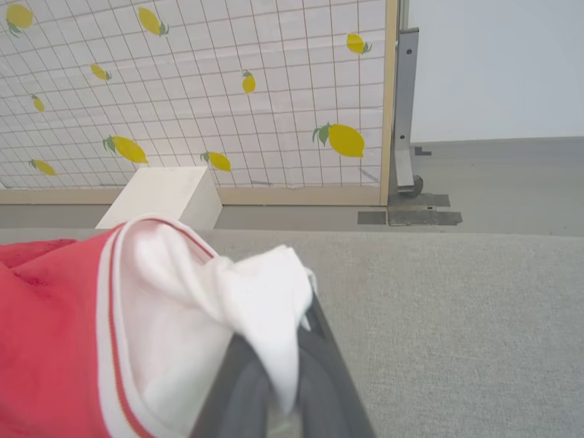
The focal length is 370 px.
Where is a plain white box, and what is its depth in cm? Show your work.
Position in the image: (173, 193)
Edges: (117, 198), (218, 198)
Size in pixels = 218 - 117 = 101 px
True size: about 27.3 cm
Distance = focal length * true size / size in pixels = 370 * 27.3 / 101 = 100.0 cm
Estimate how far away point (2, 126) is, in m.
1.075
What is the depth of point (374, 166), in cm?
92.4
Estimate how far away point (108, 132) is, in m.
1.015
